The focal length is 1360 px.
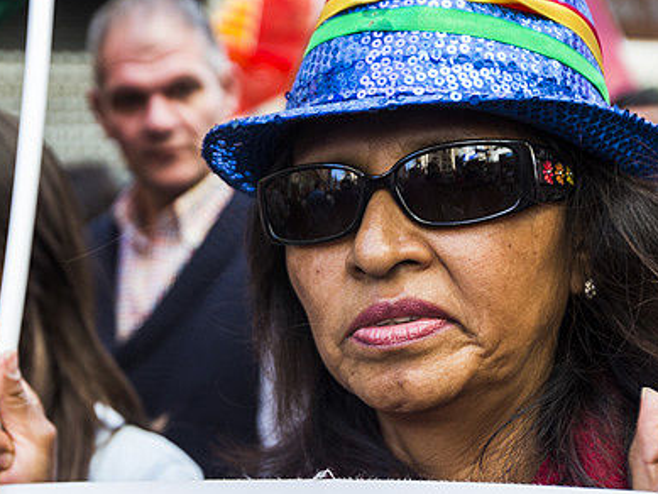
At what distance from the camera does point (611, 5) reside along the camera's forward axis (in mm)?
15465

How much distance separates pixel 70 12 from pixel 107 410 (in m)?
9.65

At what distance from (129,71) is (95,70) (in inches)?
8.7

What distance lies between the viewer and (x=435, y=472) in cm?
164

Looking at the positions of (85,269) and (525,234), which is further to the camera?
(85,269)

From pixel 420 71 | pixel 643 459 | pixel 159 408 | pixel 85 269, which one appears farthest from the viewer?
pixel 159 408

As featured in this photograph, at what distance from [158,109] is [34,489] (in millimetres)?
2057

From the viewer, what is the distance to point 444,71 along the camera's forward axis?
58.9 inches

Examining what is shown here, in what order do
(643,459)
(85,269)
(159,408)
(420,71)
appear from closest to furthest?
(643,459) → (420,71) → (85,269) → (159,408)

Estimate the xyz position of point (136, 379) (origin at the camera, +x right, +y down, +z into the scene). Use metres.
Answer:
(-0.44, 0.31, 3.10)

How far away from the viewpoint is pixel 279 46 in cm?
494

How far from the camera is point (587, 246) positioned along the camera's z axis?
5.38 ft

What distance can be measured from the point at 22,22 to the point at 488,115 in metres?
7.58

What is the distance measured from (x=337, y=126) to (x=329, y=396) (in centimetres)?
38

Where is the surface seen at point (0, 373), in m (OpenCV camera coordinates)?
(-0.39, 0.15, 1.59)

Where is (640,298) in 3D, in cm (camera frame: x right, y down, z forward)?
(36, 6, 162)

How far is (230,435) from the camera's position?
8.93 ft

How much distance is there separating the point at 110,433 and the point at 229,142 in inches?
26.9

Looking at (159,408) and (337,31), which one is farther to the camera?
(159,408)

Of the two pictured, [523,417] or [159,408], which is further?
[159,408]

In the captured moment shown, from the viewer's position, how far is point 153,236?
3513 mm

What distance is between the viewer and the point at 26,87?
1.64 m

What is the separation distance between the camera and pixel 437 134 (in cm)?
155
